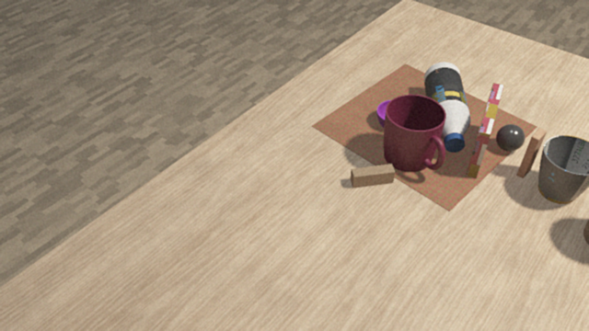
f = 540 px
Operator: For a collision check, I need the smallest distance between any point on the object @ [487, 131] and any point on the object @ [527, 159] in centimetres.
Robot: Roughly 5.3 cm
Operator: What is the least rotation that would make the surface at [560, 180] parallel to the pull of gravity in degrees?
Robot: Roughly 9 degrees
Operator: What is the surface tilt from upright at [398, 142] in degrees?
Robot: Roughly 3 degrees
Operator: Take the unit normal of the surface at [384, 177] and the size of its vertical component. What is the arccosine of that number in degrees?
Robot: Roughly 89 degrees
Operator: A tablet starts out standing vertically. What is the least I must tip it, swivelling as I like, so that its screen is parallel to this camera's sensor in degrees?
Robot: Roughly 44 degrees
